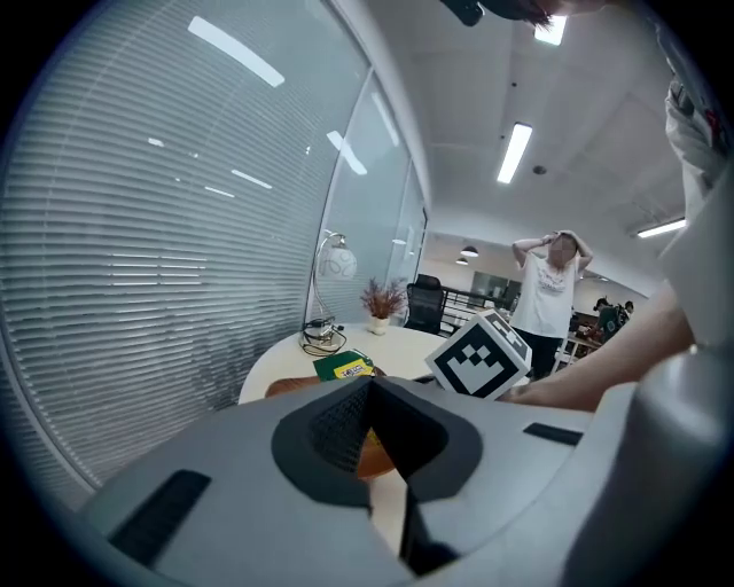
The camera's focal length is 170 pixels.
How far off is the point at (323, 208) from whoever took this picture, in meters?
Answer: Around 0.748 m
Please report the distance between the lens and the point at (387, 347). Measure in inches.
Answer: Around 26.7 in
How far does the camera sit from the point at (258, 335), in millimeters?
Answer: Around 601 mm
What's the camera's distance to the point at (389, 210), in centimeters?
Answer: Around 142.8 cm
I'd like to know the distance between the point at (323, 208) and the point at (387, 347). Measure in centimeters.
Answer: Around 68.2 cm
